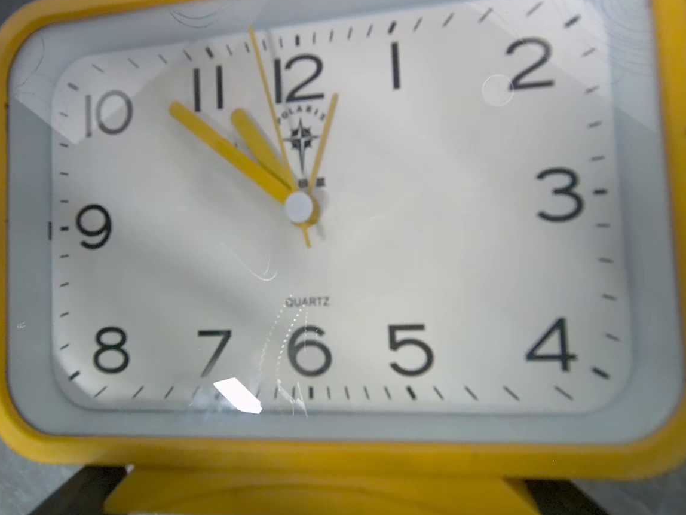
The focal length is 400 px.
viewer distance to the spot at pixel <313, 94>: 0.090 metres
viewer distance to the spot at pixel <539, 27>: 0.084 metres
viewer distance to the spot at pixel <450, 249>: 0.086 metres
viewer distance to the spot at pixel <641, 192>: 0.080 metres
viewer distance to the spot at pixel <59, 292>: 0.089 metres
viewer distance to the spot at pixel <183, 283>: 0.089 metres
